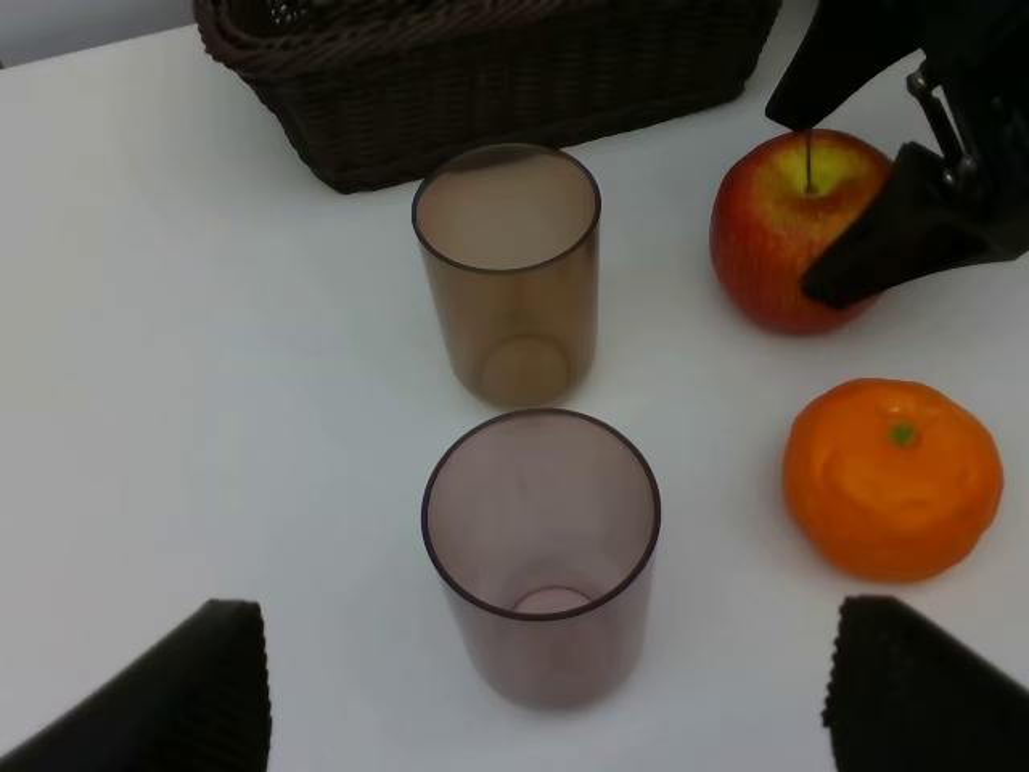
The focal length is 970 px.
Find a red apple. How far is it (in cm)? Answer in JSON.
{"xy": [790, 243], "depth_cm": 38.5}
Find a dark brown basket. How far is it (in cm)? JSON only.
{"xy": [483, 79], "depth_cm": 46.2}
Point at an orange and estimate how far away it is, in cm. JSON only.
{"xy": [891, 478], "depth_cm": 33.0}
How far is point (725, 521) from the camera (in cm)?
38.5
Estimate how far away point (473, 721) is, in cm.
34.3
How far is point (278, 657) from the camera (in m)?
0.359
